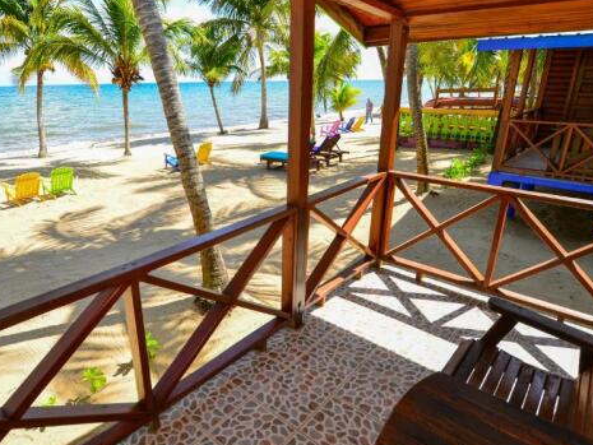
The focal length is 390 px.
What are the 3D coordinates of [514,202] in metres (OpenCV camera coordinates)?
(1.98, -0.19, 3.86)

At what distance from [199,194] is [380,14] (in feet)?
9.08

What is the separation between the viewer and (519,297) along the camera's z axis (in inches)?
160

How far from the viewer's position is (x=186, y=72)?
66.9ft

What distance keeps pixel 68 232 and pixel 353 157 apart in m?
11.0

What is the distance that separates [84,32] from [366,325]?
14.8 metres

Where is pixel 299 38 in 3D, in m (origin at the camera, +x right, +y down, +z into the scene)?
(0.01, -1.23, 2.63)

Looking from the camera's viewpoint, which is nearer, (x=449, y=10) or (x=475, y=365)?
(x=475, y=365)

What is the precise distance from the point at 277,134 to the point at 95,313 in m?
22.9

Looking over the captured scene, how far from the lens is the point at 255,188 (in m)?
11.3

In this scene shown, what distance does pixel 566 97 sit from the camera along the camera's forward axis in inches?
417

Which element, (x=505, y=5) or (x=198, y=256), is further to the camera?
(x=198, y=256)

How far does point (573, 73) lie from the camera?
1046 cm

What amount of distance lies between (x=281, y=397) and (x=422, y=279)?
240 centimetres

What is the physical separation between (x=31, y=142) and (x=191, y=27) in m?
15.6

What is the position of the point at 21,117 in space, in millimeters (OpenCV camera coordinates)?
(-27331, -10387, 36193)

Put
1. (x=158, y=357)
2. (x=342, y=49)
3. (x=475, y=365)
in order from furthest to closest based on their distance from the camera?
(x=342, y=49) > (x=158, y=357) > (x=475, y=365)

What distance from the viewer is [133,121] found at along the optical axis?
3762 cm

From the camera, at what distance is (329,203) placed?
9.74m

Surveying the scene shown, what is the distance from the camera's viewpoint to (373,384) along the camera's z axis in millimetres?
3020

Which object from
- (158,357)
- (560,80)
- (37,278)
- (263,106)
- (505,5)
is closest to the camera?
(505,5)

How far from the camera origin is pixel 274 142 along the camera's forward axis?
2041 cm

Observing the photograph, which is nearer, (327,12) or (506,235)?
(327,12)
